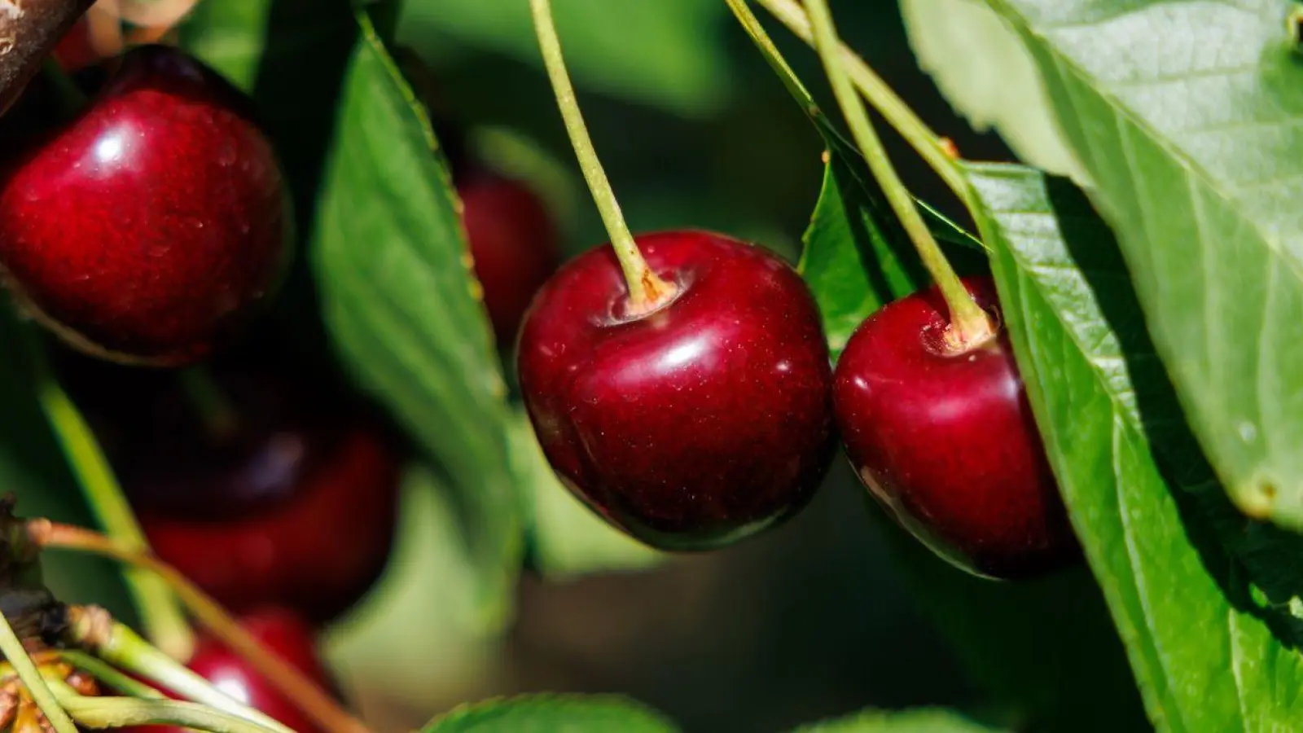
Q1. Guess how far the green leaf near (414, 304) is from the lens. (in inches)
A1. 7.2 in

